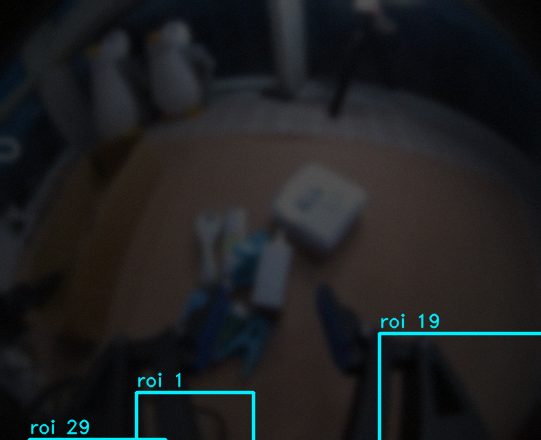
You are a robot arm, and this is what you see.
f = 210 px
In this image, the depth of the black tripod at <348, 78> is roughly 23 centimetres.
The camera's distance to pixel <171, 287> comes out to 18 centimetres.
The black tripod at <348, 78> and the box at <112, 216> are 36 centimetres apart.
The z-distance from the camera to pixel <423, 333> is 13 centimetres.
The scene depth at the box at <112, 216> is 17 centimetres.
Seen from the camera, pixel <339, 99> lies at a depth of 26 centimetres.
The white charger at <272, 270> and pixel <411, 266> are 13 centimetres apart.
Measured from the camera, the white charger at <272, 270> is 14 centimetres away.
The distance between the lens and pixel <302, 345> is 15 centimetres.
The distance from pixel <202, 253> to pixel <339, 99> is 29 centimetres.
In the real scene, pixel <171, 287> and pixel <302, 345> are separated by 13 centimetres, point to point.
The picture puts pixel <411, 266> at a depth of 16 centimetres.
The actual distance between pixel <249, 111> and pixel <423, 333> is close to 39 centimetres.
